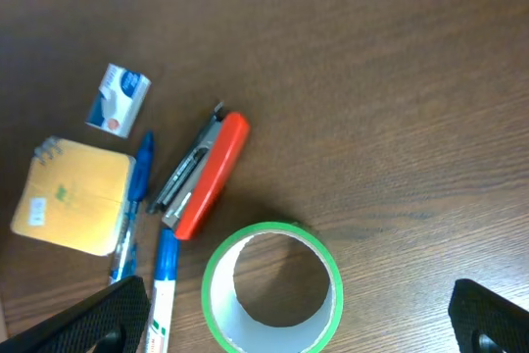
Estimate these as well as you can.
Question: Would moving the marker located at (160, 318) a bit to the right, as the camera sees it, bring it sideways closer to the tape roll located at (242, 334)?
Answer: Yes

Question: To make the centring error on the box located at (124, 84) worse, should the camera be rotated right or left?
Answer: Right

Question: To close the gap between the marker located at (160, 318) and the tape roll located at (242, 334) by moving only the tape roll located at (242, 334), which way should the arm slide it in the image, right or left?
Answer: Left

